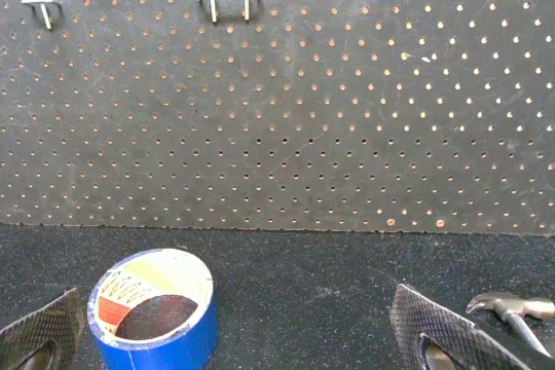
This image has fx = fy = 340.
1. Suppose an object were set at the exact midpoint of the hammer at <510, 306> and the tape roll at <162, 276>. Would it show up left of the hammer at <510, 306> in the image?
yes
2. If the tape roll at <162, 276> were pushed sideways toward the image's middle, would it go right or left?
right
3. Which half of the photo should I crop off to keep the hammer at <510, 306>, left or right?
left
